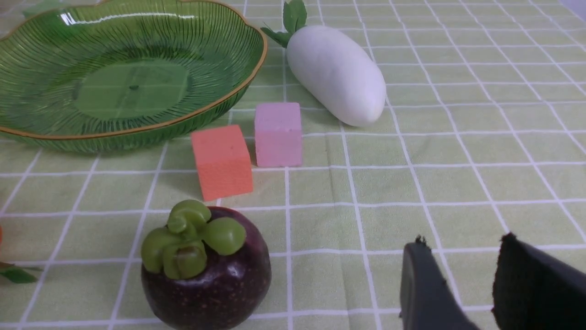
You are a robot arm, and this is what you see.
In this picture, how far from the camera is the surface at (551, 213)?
Close to 286 mm.
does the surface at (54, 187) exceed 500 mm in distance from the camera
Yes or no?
no
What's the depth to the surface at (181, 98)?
378 mm from the camera.
